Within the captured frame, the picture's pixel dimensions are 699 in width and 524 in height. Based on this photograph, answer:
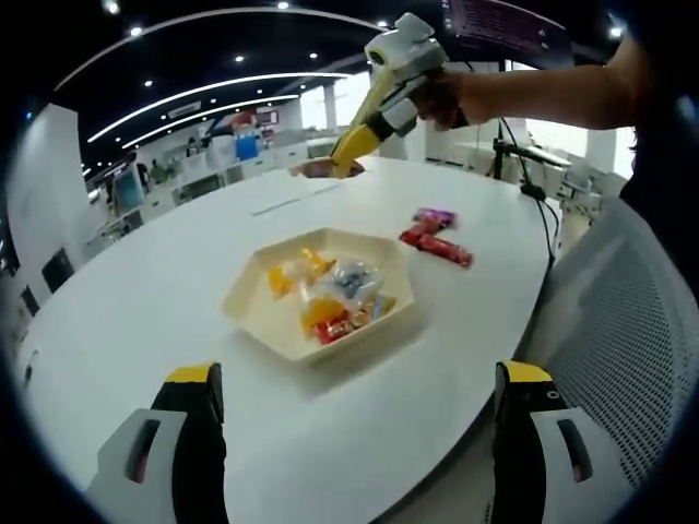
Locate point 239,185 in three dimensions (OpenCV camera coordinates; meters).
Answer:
(-0.533, -0.369, 0.906)

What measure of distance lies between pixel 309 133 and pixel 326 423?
203.92 inches

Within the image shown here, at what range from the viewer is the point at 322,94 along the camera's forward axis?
4.520m

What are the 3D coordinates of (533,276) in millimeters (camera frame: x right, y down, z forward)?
(254, 15, 261)

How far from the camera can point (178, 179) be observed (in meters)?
1.734

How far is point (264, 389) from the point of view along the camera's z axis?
17.0 centimetres

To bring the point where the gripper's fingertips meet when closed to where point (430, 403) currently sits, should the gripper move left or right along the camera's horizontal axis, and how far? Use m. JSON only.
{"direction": "right", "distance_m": 0.061}

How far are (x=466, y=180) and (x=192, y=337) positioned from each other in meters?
0.814

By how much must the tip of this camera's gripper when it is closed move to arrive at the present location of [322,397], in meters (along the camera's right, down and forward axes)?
(-0.025, 0.056, 0.040)

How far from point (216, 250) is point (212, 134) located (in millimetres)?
6032

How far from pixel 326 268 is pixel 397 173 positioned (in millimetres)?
616

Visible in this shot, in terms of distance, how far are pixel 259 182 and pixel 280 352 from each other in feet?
2.881

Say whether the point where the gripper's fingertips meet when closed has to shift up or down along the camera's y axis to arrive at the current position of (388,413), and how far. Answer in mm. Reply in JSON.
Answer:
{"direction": "down", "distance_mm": 62}

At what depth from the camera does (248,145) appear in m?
2.063

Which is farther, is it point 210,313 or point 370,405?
point 210,313

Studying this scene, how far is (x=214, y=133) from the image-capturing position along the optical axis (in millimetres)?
4235

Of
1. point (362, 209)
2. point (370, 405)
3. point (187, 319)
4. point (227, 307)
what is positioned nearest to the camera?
point (370, 405)

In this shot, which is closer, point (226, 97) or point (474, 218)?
point (474, 218)

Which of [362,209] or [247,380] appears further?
[362,209]

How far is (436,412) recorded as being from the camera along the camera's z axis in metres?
0.145

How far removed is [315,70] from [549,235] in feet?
20.278

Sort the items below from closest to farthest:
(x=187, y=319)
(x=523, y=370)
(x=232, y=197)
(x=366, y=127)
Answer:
(x=523, y=370), (x=366, y=127), (x=187, y=319), (x=232, y=197)

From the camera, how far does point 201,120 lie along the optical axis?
402.2cm

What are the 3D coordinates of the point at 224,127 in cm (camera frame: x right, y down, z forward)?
(-331.0, -346.8, 427.3)

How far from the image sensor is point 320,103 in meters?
4.602

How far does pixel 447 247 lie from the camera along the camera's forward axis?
314 mm

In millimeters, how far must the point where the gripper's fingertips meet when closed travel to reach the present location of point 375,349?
84
